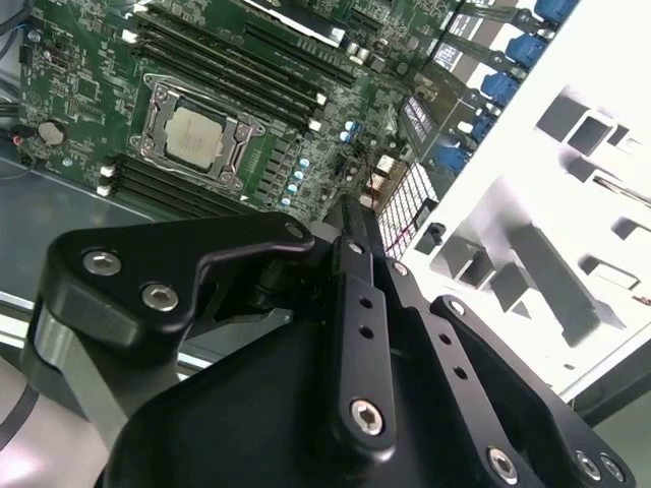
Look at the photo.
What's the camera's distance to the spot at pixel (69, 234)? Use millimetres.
~76 mm
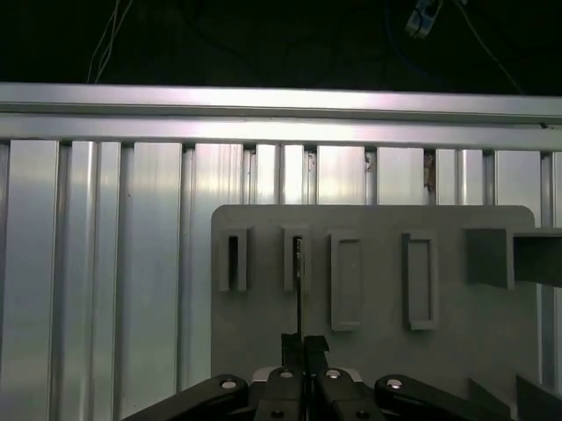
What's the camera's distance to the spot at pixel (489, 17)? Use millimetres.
~1089 mm
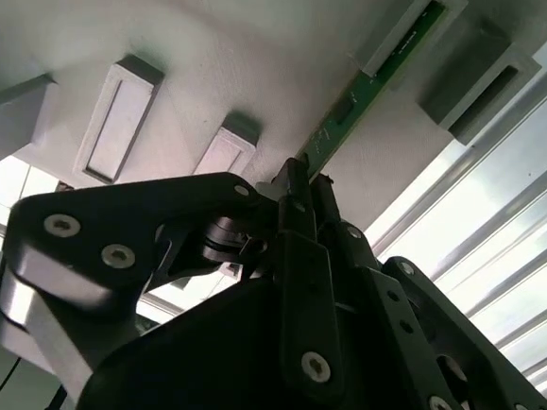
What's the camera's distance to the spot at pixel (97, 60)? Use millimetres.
~154 mm
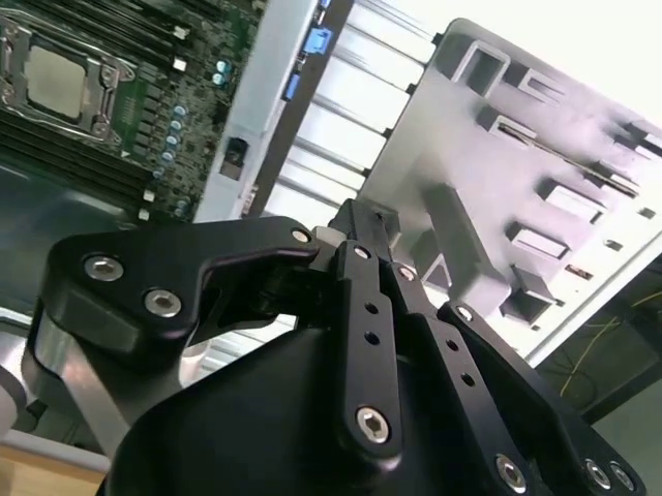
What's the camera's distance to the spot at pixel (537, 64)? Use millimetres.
~306 mm
